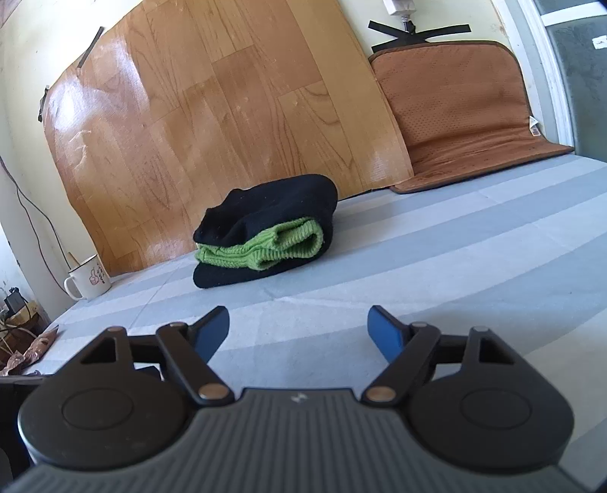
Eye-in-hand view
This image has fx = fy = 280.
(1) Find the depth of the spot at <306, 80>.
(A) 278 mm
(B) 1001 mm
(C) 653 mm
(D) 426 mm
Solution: (D) 426 mm
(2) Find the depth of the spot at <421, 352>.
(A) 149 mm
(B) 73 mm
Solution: (B) 73 mm
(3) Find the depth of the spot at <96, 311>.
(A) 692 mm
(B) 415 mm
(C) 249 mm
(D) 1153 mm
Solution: (B) 415 mm
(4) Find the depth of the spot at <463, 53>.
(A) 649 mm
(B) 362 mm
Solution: (B) 362 mm
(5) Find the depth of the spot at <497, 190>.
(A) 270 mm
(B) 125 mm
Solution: (A) 270 mm
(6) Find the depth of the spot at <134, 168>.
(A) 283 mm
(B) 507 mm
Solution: (B) 507 mm
